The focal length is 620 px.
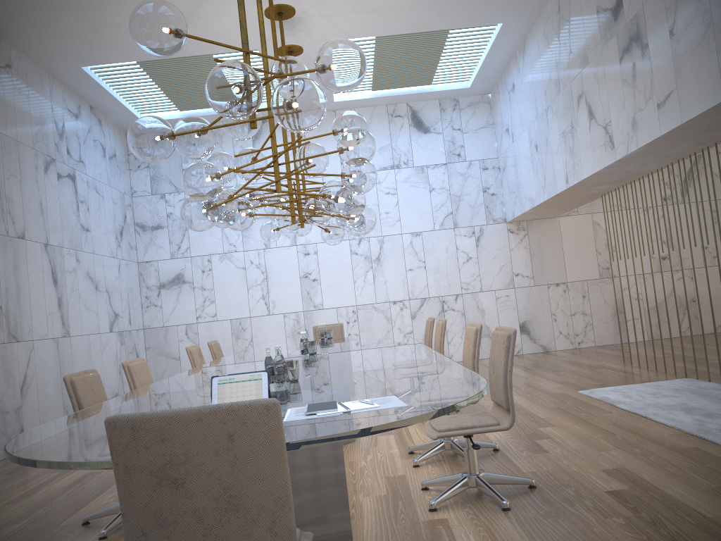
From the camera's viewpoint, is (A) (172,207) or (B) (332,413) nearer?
(B) (332,413)

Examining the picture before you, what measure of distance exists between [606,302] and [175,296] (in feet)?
26.6

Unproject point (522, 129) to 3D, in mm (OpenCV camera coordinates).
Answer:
(2642, -2287, 10166)

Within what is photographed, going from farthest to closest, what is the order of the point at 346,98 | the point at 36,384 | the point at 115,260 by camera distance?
the point at 346,98, the point at 115,260, the point at 36,384

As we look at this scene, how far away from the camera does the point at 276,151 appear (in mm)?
4731

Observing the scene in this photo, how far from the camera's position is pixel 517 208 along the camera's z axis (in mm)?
10965

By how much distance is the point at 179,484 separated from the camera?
1.77m

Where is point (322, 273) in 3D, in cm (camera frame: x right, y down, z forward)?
(-71, 6, 1175)

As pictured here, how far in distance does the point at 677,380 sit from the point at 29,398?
7.53m

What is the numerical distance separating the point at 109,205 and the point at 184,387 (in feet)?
24.9

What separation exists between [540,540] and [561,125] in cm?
655

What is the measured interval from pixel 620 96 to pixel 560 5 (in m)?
2.08

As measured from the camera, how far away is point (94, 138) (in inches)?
406

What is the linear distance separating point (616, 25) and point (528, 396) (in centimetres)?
410

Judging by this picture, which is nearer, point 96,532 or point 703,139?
point 96,532

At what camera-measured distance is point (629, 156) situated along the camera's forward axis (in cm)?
669

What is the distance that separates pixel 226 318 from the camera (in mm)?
11691

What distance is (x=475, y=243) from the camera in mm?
11806

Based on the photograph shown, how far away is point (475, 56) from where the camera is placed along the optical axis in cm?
1027

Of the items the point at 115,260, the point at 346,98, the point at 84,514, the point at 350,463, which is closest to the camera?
the point at 84,514

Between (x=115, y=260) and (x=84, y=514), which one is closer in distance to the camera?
(x=84, y=514)

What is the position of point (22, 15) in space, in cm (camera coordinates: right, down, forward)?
(-391, -296, 723)

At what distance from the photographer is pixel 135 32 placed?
307cm
